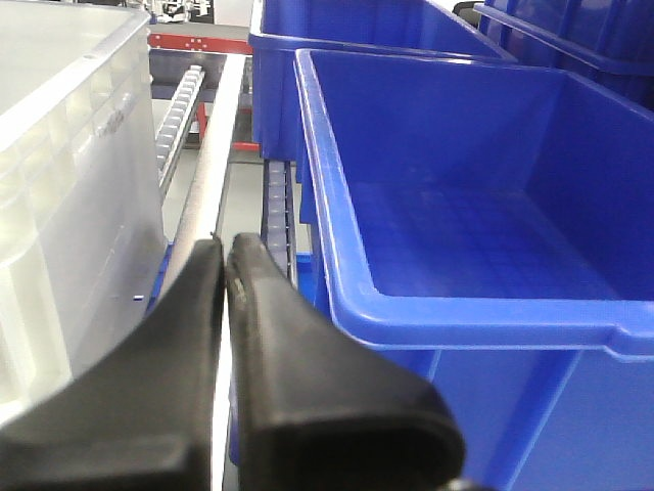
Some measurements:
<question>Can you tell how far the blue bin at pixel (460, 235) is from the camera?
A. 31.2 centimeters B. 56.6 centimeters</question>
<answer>B. 56.6 centimeters</answer>
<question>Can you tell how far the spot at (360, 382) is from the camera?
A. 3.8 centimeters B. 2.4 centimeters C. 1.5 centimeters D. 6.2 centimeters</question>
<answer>D. 6.2 centimeters</answer>
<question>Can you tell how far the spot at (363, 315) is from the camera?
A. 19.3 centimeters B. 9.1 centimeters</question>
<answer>A. 19.3 centimeters</answer>
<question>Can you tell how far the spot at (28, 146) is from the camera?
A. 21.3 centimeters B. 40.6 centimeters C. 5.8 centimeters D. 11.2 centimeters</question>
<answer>A. 21.3 centimeters</answer>
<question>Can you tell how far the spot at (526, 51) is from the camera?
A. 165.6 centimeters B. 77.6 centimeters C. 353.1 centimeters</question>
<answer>B. 77.6 centimeters</answer>
